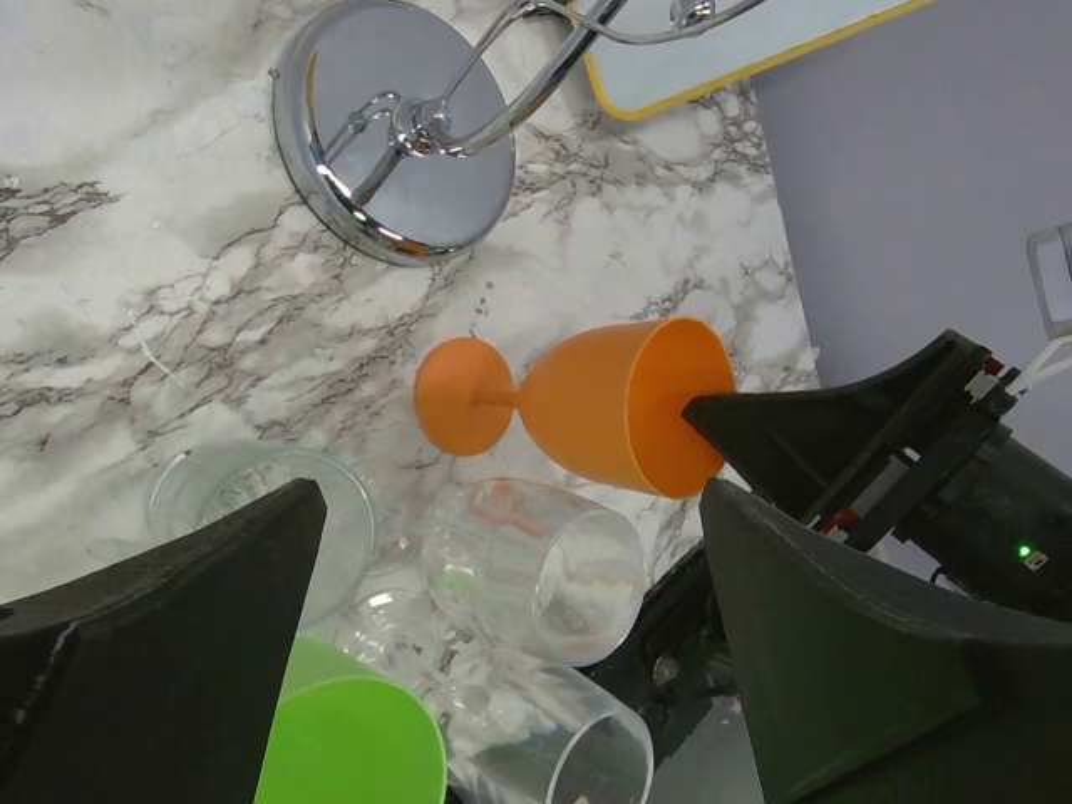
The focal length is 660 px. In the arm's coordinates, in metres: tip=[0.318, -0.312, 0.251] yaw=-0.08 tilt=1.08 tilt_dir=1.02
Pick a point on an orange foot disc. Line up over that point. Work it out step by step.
Orange foot disc: pixel (463, 376)
Spot straight below the gripper: (309, 469)
Error right in the picture ≈ 0.140 m
Error up in the picture ≈ 0.049 m
Picture right, in the arm's axes = (cos(yaw), sin(yaw)) = (cos(-0.08), sin(-0.08)) = (0.997, -0.080)
Picture up, in the arm's axes = (-sin(yaw), cos(yaw)) = (0.080, 0.997)
Move = error right * picture right + error up * picture up = 0.140 * (0.997, -0.080) + 0.049 * (0.080, 0.997) = (0.144, 0.038) m
Goal = tip + move = (0.318, -0.312) + (0.144, 0.038) = (0.462, -0.274) m
Distance to move = sqrt(0.144^2 + 0.038^2) = 0.149 m
Lined up before moving (within 0.02 m)? 0.149 >= 0.02, so no
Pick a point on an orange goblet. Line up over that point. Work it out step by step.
Orange goblet: pixel (600, 402)
Spot straight below the gripper: (309, 469)
Error right in the picture ≈ 0.107 m
Error up in the picture ≈ 0.026 m
Picture right, in the arm's axes = (cos(yaw), sin(yaw)) = (cos(-0.08), sin(-0.08)) = (0.997, -0.080)
Picture up, in the arm's axes = (-sin(yaw), cos(yaw)) = (0.080, 0.997)
Move = error right * picture right + error up * picture up = 0.107 * (0.997, -0.080) + 0.026 * (0.080, 0.997) = (0.109, 0.017) m
Goal = tip + move = (0.318, -0.312) + (0.109, 0.017) = (0.427, -0.295) m
Distance to move = sqrt(0.109^2 + 0.017^2) = 0.110 m
Lined up before moving (within 0.02 m)? 0.110 >= 0.02, so no
